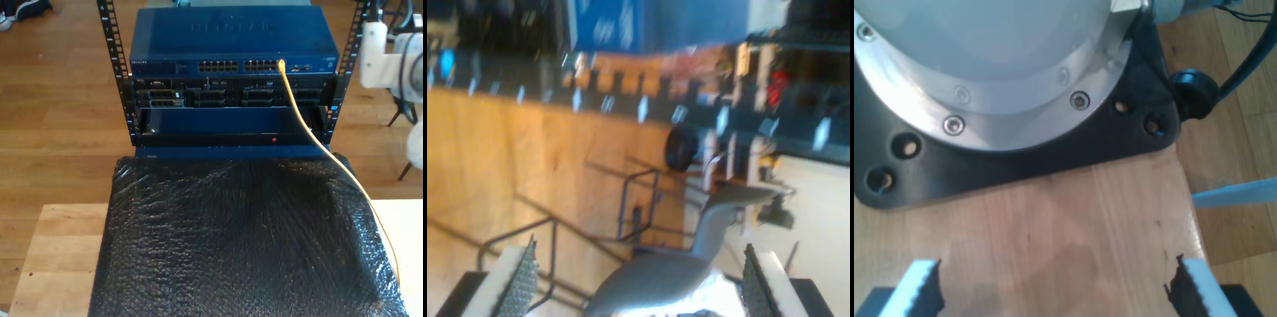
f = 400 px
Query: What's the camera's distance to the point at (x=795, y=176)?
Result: 9.2ft, roughly.
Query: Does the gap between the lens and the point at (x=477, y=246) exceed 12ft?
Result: no
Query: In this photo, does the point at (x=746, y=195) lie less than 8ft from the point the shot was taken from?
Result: yes
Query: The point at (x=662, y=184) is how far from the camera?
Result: About 9.0ft from the camera.
